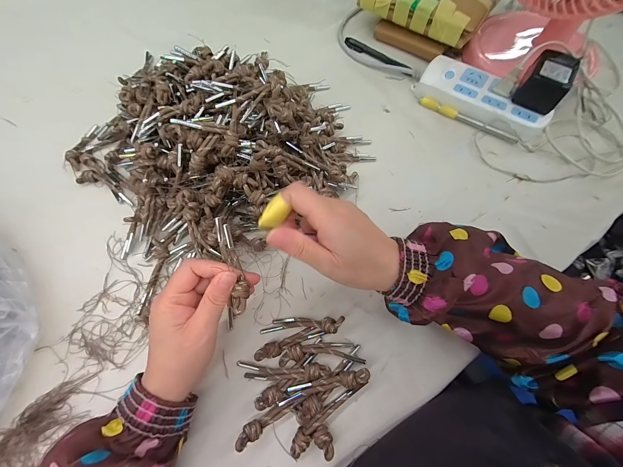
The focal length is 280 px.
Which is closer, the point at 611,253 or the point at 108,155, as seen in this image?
the point at 108,155

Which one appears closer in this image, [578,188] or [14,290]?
[14,290]

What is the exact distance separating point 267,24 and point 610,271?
3.760 feet

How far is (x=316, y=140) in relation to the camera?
0.36 meters

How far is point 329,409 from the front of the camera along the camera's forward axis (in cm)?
26.6

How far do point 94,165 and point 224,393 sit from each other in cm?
34.6

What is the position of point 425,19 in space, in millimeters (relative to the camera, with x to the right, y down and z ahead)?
(173, -326, 422)

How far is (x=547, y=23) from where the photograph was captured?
433mm

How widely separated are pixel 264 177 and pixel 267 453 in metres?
0.28

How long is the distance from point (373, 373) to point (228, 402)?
0.15 metres

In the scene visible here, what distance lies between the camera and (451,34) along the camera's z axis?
1.365ft

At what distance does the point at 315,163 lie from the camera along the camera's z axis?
1.145 feet

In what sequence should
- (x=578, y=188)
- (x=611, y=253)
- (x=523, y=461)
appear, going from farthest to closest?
1. (x=611, y=253)
2. (x=578, y=188)
3. (x=523, y=461)

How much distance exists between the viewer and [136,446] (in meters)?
0.20

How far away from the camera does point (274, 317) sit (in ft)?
1.01

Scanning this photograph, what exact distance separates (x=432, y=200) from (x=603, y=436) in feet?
0.84

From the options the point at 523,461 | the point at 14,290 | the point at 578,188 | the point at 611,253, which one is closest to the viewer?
the point at 523,461

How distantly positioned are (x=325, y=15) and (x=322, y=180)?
34.9 cm

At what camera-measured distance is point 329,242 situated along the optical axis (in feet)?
0.70

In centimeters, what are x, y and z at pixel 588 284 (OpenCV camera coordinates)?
(24.0, 4.4, 23.9)

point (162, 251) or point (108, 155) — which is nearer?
point (162, 251)

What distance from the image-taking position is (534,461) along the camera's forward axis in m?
0.20

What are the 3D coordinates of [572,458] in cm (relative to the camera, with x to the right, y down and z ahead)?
(17.5, 15.1, 18.6)
